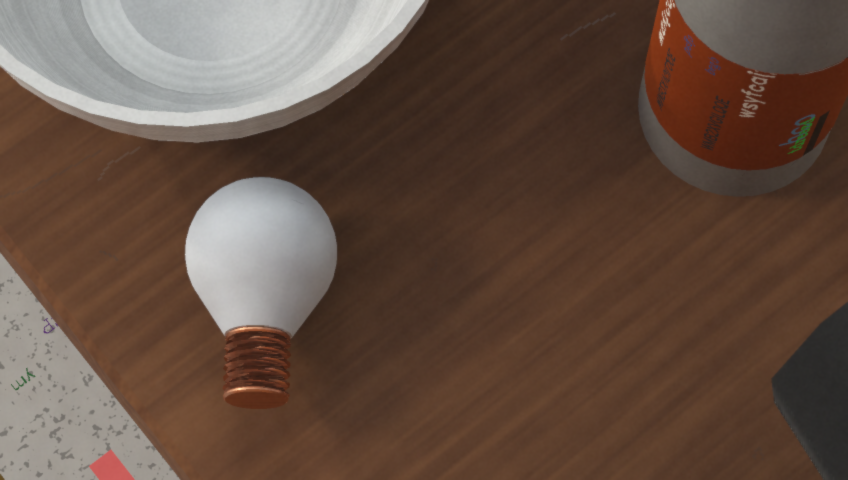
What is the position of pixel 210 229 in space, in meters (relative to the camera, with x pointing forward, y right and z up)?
(0.408, -0.044, 0.002)

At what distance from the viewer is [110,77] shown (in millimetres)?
442

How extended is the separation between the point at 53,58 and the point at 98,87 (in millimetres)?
12

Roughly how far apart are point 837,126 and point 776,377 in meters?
0.231

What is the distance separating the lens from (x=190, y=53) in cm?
45.0

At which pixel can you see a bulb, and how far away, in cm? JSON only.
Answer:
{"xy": [260, 278], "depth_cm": 40.4}

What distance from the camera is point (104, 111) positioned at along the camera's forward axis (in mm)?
399

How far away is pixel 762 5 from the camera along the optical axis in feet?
1.208

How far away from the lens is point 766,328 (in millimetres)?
430

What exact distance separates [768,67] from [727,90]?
0.050 feet

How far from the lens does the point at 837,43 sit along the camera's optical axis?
1.230ft

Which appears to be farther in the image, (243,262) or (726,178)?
(726,178)

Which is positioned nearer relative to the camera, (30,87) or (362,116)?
(30,87)

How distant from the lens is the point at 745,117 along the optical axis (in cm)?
40.3

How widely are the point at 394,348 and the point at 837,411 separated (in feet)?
0.711

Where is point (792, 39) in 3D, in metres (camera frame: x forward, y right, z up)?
(0.372, 0.069, 0.038)

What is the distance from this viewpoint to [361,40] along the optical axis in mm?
438
